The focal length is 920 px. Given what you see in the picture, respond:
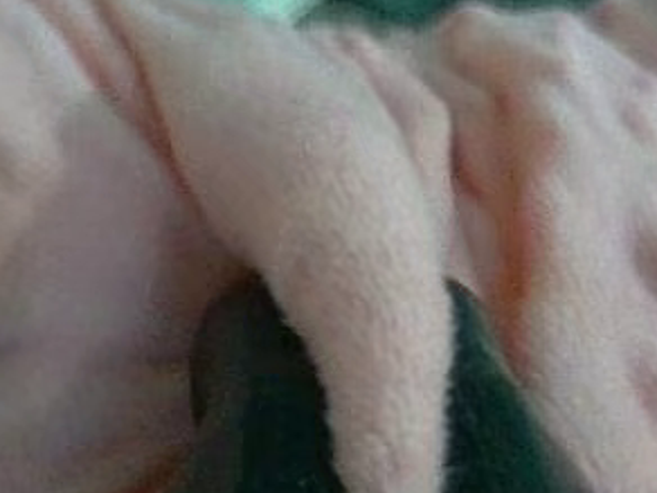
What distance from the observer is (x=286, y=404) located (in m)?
0.067

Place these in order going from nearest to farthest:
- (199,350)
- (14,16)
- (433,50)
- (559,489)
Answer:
(559,489), (199,350), (14,16), (433,50)

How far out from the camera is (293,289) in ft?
0.248

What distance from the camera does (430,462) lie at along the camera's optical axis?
0.064 meters

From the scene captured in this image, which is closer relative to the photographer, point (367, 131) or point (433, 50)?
point (367, 131)

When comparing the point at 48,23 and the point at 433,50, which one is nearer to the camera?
the point at 48,23

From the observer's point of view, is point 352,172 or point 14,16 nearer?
point 352,172

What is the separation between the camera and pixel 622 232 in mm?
115

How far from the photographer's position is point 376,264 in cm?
7.3

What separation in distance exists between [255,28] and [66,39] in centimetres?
2.3

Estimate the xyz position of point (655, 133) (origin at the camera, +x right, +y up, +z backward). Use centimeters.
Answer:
(4.7, 1.6, -13.5)

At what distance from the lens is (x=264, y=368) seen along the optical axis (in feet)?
0.235

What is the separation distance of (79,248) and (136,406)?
18 mm

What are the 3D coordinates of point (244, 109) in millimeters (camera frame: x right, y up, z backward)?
(-9, 14, -94)

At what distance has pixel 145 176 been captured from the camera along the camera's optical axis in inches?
3.99

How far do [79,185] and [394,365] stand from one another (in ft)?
0.158

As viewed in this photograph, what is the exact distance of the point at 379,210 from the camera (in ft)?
0.256

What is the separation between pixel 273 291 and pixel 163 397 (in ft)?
0.072

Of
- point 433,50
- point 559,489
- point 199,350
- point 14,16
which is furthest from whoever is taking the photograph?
point 433,50

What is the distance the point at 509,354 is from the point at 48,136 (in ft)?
0.183

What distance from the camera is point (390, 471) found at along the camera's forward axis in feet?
0.207

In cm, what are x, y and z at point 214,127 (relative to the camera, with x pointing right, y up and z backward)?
(-1.2, 1.2, -9.5)
